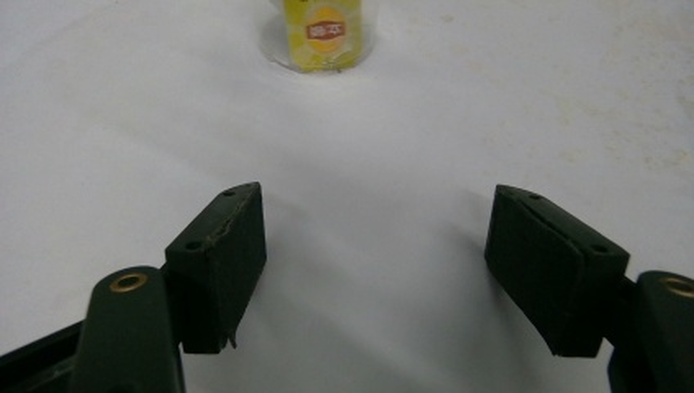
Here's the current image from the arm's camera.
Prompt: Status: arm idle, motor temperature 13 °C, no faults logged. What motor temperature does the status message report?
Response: 13 °C

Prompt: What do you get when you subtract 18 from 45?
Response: Subtracting 18 from 45 gives 27.

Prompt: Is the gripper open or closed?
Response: Open

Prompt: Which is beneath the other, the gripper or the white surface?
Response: Surface

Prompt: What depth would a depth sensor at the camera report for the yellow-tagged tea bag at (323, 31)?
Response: Roughly 0.131 m from the viewpoint.

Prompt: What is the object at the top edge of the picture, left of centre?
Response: It is a yellow package with a red label, in something clear.

